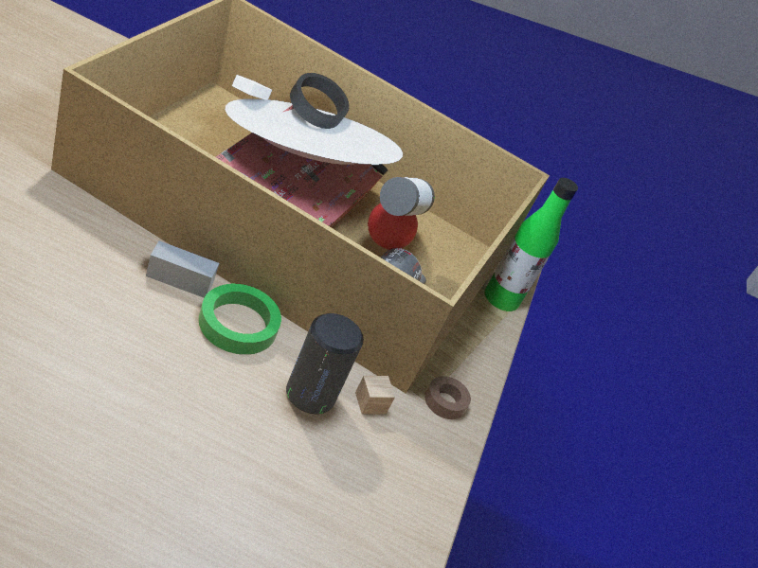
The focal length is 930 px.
The direct distance between the bottle at (530, 250) and the plate at (312, 136) works out to 1.2 ft.
The estimated depth of the plate at (312, 136) from the camera is 4.5 ft.
Relative to the spot at (48, 382), the bottle at (530, 250) is further back by 1.0 ft.
When the spot at (179, 8) and the block at (374, 395) are compared by camera distance, the farther is the spot at (179, 8).
Along the camera's viewing axis, the spot at (189, 115) is 5.0 ft out.
The spot at (15, 296) lies at roughly 3.7 ft from the camera.
The spot at (238, 337) lies at roughly 3.9 ft from the camera.
